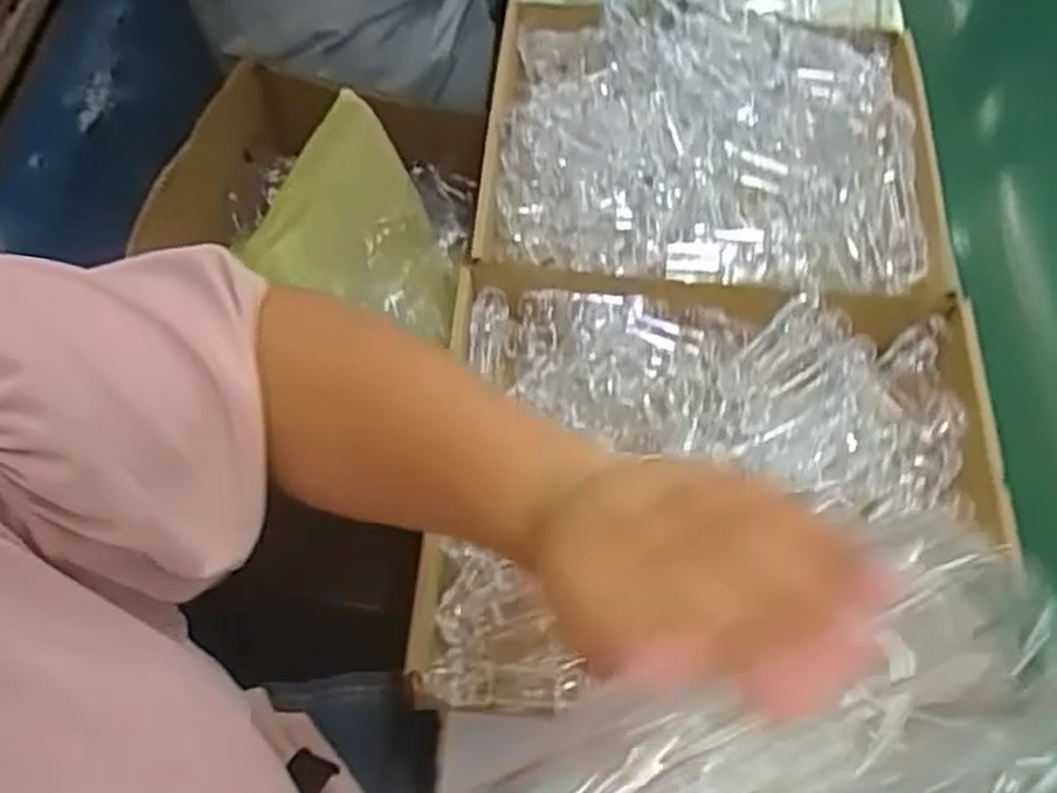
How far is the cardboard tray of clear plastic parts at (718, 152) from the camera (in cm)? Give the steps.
Endpoints: (497, 142), (937, 164)
Physical size ≈ 30.4 cm
Size in pixels = √((937 − 497)² + (164 − 142)²) = 441 px
Focal length ≈ 890 px
Depth = focal length × physical size / size in pixels = 890 × 30.4 / 441 = 61.4 cm
